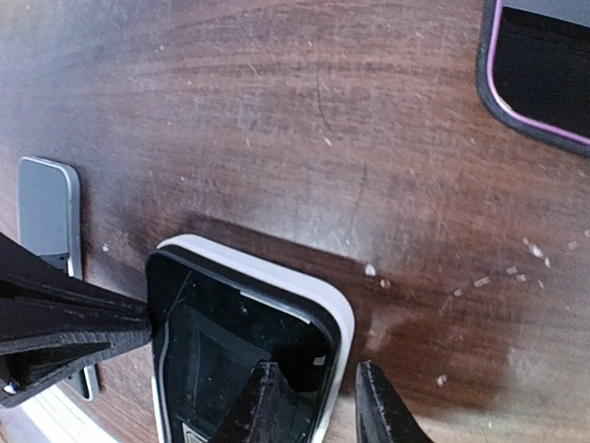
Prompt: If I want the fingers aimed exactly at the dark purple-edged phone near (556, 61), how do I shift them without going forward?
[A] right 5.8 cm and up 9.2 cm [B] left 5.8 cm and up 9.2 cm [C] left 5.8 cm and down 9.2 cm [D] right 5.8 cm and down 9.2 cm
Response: [A] right 5.8 cm and up 9.2 cm

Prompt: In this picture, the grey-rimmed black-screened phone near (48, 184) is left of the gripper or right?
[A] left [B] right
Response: [A] left

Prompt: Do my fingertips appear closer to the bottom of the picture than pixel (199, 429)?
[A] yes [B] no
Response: [B] no

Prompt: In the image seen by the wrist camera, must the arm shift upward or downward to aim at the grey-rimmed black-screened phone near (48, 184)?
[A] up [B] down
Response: [A] up

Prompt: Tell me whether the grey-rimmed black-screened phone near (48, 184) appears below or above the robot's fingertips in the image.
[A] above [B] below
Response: [A] above

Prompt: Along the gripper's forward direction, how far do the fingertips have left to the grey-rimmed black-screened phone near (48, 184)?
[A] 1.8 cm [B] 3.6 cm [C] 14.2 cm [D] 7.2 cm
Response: [D] 7.2 cm

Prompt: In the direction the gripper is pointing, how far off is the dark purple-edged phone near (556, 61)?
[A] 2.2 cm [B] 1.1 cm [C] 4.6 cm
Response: [B] 1.1 cm

